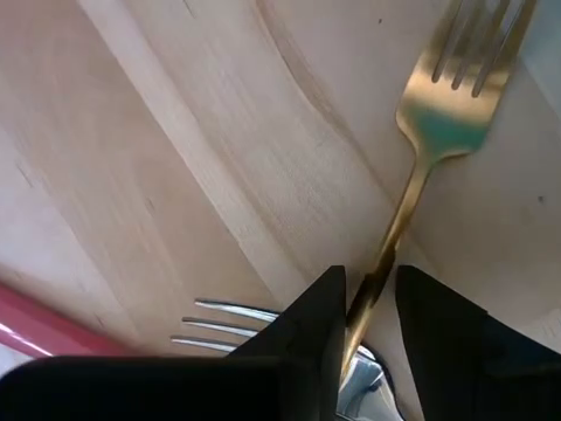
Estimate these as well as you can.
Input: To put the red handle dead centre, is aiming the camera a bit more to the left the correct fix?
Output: Yes.
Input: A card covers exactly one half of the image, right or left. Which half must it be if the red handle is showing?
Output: Right.
